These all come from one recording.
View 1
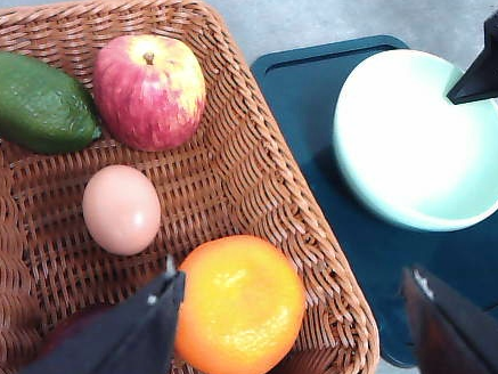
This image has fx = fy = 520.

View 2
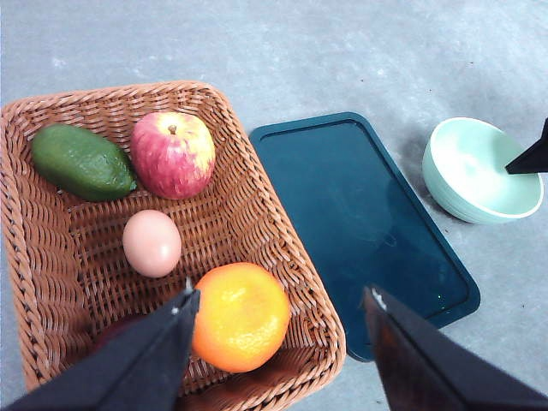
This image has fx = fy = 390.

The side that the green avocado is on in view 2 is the left.
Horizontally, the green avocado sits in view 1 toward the left.
